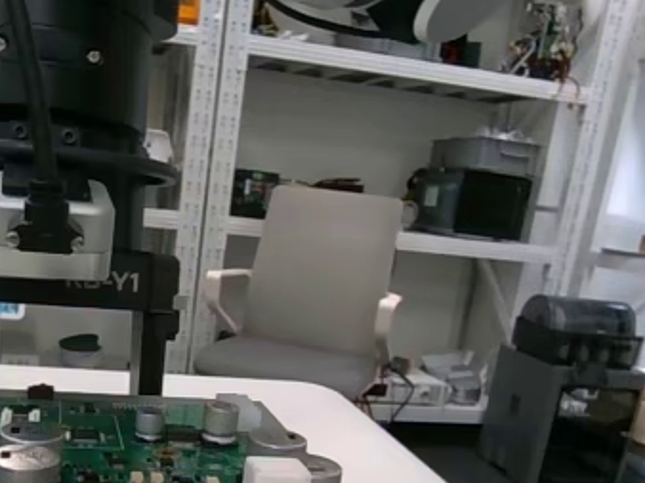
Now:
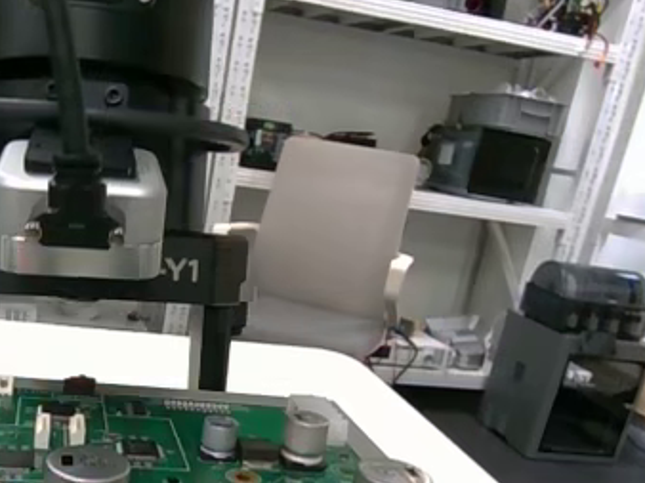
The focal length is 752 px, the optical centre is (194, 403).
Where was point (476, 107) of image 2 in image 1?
[457, 151]
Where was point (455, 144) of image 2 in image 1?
[439, 186]
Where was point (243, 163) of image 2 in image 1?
[233, 212]
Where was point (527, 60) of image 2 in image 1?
[505, 104]
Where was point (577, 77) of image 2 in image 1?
[553, 119]
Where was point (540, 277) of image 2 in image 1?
[529, 311]
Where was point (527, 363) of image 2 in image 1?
[522, 395]
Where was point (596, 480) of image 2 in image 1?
out of view
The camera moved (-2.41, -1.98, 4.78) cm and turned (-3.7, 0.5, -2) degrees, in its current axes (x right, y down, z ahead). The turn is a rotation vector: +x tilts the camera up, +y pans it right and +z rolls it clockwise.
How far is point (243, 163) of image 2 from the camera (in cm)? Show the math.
Match in image 1: (233, 212)
Lens distortion: small
Corrected for the turn = (233, 212) rotated by (3.7, -0.5, 2) degrees = (235, 161)
Disparity in x = 235 - 243 = -8 px, too small to triangulate
Depth ~ 243.7 cm
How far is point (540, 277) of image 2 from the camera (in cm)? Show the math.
Match in image 1: (529, 311)
Lens distortion: small
Corrected for the turn = (529, 311) rotated by (3.7, -0.5, 2) degrees = (528, 273)
Disparity in x = 528 - 540 = -12 px
Pixels from centre = 528 - 194 = 334 px
Depth = (focal length * move right - pixels from centre * move ahead) / disparity = (752 * (-2.41) - 334 * 4.78) / (-12) = (-1812.32 - 1596.52) / (-12) = -3408.84 / (-12) = 284.1 cm
